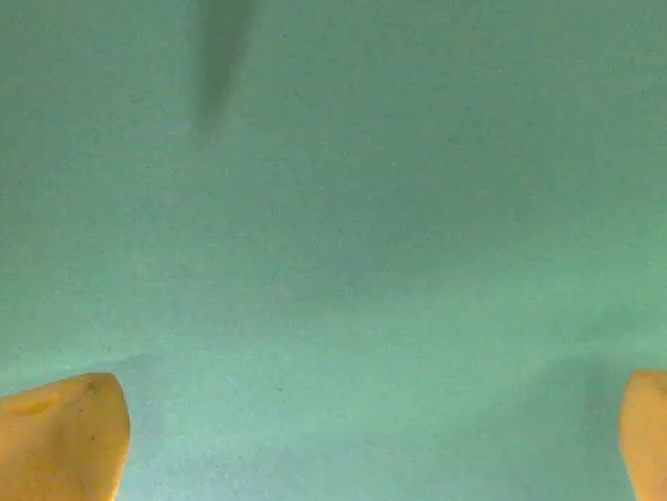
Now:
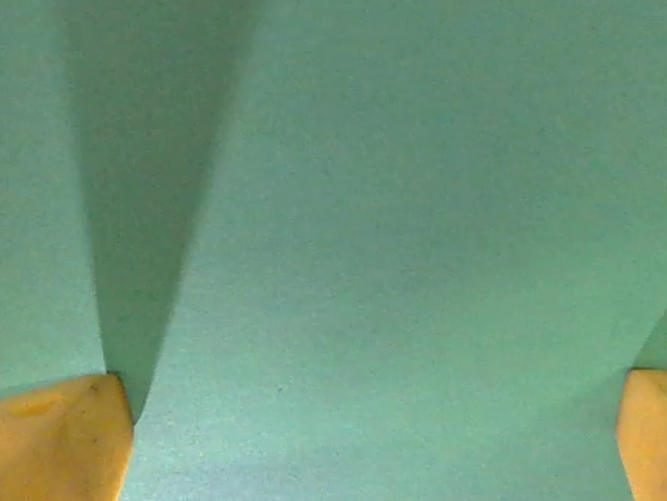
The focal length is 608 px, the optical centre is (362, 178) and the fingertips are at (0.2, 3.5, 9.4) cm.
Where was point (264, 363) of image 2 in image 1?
[260, 354]
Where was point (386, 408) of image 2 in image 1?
[374, 393]
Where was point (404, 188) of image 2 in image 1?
[395, 181]
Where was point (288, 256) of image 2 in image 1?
[282, 249]
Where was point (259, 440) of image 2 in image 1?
[257, 431]
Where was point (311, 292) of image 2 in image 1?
[305, 282]
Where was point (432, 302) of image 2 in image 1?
[415, 289]
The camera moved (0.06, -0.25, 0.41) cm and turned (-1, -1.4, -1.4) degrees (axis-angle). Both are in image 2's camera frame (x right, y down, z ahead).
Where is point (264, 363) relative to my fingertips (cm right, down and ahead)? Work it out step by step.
Match in image 1: (260, 354)
Lens distortion: small
Without the rotation = (260, 354) rotated by (1, 1.4, 1.4) degrees = (272, 340)
Shift in y = 340 - 363 = -23 px
Pixels from centre = 340 - 178 = 162 px
Depth = (focal length · move down - pixels from centre · move ahead) / shift = (608 · (-0.25) - 162 · 0.41) / (-23) = (-152 - 66.42) / (-23) = -218.42 / (-23) = 9.5 cm
Right of the camera = (x - centre x) · depth / focal length = (264 - 362) · 9.5 / 608 = -1.5 cm
Down from the camera = (y - centre y) · depth / focal length = (363 - 178) · 9.5 / 608 = 2.9 cm
Offset = (right, down, depth) - fingertips = (-1.5, 2.9, 9.5) - (0.2, 3.5, 9.4) = (-1.7, -0.6, 0.1) cm
Is that point where the fingertips would close? yes
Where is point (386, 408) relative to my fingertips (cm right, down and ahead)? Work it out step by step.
Match in image 1: (374, 393)
Lens distortion: small
Without the rotation = (374, 393) rotated by (1, 1.4, 1.4) degrees = (384, 382)
Shift in y = 382 - 408 = -26 px
Pixels from centre = 382 - 178 = 204 px
Depth = (focal length · move down - pixels from centre · move ahead) / shift = (608 · (-0.25) - 204 · 0.41) / (-26) = (-152 - 83.64) / (-26) = -235.64 / (-26) = 9.1 cm
Right of the camera = (x - centre x) · depth / focal length = (386 - 362) · 9.1 / 608 = 0.4 cm
Down from the camera = (y - centre y) · depth / focal length = (408 - 178) · 9.1 / 608 = 3.4 cm
Offset = (right, down, depth) - fingertips = (0.4, 3.4, 9.1) - (0.2, 3.5, 9.4) = (0.2, -0.1, -0.3) cm
Is that point where the fingertips would close? yes
